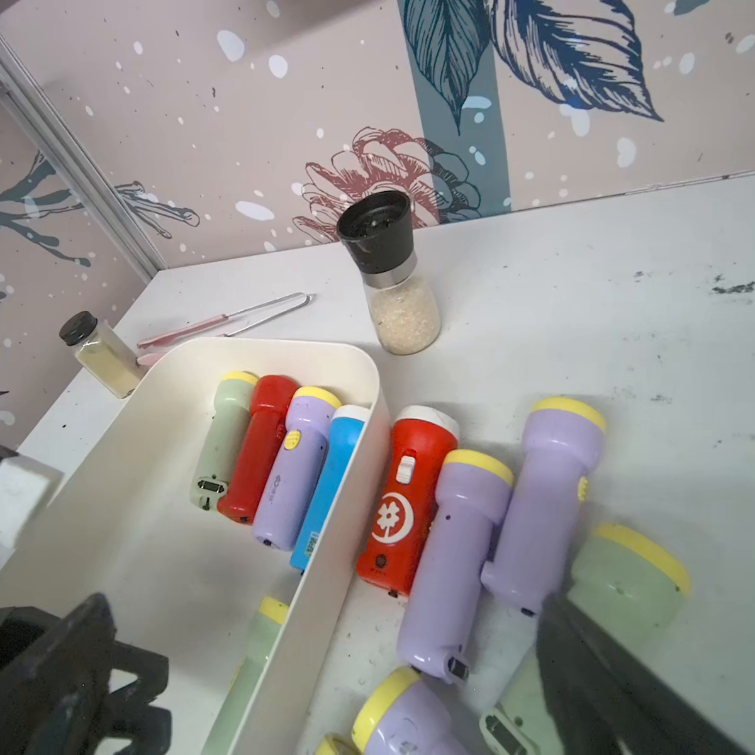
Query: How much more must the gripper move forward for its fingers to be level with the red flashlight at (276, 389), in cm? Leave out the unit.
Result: 27.4
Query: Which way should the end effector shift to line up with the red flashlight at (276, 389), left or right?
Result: left
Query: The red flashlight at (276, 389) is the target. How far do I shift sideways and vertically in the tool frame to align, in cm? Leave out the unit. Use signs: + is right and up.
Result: [-4.7, -9.5]
